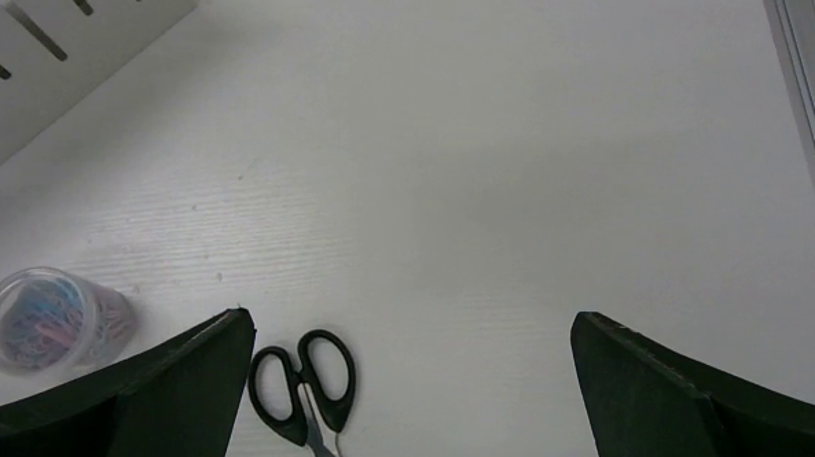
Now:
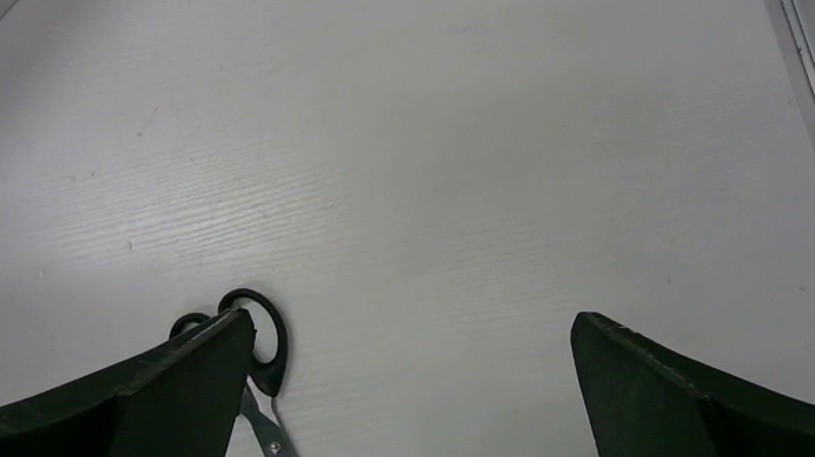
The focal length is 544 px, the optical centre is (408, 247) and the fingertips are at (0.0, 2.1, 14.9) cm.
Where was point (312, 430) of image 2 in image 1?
out of view
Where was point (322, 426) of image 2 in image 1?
out of view
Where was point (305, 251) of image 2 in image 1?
[380, 302]
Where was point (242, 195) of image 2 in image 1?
[328, 244]
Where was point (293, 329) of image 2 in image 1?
[362, 371]
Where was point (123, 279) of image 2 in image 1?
[210, 307]
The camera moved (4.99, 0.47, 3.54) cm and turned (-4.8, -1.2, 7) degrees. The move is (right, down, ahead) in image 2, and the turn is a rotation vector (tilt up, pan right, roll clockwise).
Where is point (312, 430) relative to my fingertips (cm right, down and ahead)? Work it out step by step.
In image 1: out of view, so can't triangulate
Depth: about 29.0 cm
Right of the camera = (x - centre x) * depth / focal length = (312 - 408) * 29.0 / 544 = -5.1 cm
Down from the camera = (y - centre y) * depth / focal length = (430 - 247) * 29.0 / 544 = 9.8 cm
Offset = (right, down, depth) - fingertips = (-5.1, 9.8, 29.0) - (0.0, 2.1, 14.9) = (-5.1, 7.7, 14.1) cm
Would the fingertips close on that exact spot? no
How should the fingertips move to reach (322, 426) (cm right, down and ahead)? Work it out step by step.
In image 1: out of view, so can't triangulate
Depth: about 29.0 cm
Right of the camera = (x - centre x) * depth / focal length = (322 - 408) * 29.0 / 544 = -4.6 cm
Down from the camera = (y - centre y) * depth / focal length = (426 - 247) * 29.0 / 544 = 9.5 cm
Offset = (right, down, depth) - fingertips = (-4.6, 9.5, 29.0) - (0.0, 2.1, 14.9) = (-4.6, 7.4, 14.1) cm
Would the fingertips close on that exact spot? no
